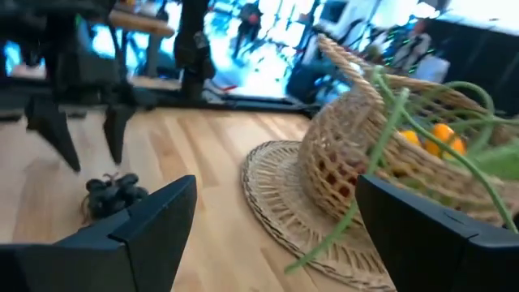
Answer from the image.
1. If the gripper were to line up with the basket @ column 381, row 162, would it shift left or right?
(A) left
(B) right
(B) right
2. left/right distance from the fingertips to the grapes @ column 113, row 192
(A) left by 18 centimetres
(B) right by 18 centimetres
(A) left by 18 centimetres
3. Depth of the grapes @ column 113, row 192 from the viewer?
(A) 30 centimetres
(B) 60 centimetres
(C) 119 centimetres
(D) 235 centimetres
(A) 30 centimetres
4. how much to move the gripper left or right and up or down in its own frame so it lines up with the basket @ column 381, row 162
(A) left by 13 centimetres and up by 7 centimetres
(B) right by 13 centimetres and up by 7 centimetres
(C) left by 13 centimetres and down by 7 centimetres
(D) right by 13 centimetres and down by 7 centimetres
(D) right by 13 centimetres and down by 7 centimetres
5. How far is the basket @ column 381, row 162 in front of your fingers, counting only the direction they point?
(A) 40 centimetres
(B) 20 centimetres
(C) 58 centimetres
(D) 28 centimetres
(B) 20 centimetres
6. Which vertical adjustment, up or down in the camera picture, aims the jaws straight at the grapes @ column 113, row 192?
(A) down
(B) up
(A) down
